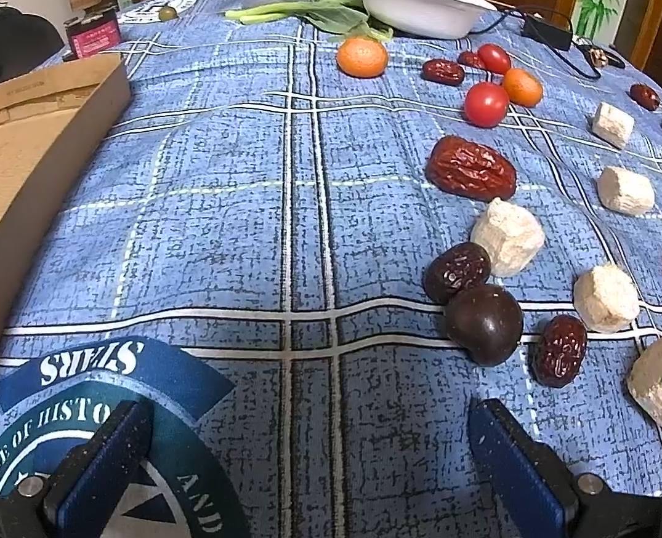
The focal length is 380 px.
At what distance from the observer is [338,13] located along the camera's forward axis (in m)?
0.313

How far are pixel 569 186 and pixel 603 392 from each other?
0.126m

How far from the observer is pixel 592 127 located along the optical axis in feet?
0.793

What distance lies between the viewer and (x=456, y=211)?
0.166 meters

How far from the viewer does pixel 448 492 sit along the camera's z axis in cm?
9.2

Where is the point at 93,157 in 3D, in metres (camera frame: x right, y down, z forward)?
(-0.140, -0.069, 0.186)

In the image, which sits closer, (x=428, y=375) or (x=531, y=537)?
(x=531, y=537)

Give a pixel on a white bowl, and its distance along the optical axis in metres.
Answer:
[420, 8], 0.276 metres

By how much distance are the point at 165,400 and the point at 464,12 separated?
1.212 feet

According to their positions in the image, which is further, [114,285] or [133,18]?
[133,18]

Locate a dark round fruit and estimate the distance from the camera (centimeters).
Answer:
[484, 324], 11.1 centimeters

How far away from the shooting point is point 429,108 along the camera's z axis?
22.6cm

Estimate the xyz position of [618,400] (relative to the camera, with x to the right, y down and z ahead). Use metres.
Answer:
(0.115, 0.049, 0.111)

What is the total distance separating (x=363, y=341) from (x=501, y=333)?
45 millimetres

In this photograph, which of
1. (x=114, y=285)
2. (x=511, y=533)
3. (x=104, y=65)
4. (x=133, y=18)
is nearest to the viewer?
(x=511, y=533)

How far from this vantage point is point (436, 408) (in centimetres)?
10.9

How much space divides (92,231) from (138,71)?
0.192 metres

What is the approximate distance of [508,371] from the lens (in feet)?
0.389

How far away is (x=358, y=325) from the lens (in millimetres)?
127
